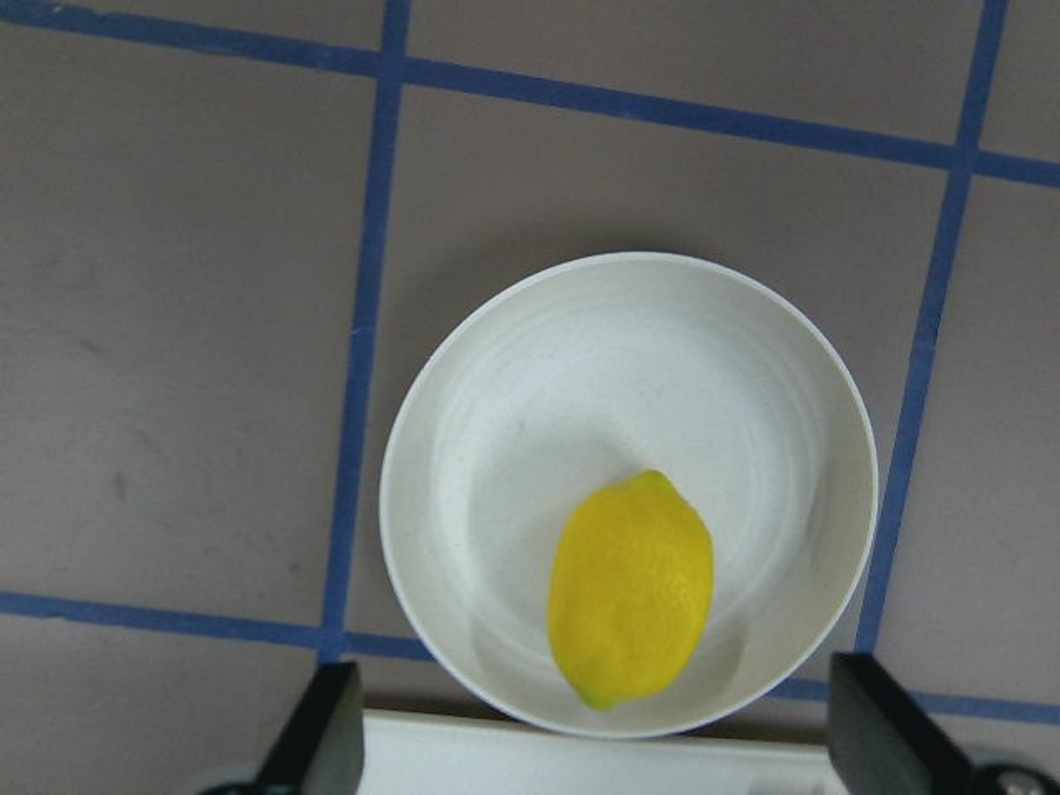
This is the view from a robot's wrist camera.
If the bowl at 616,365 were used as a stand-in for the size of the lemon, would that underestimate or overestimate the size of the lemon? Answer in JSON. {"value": "overestimate"}
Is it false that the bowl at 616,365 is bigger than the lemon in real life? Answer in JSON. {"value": "no"}
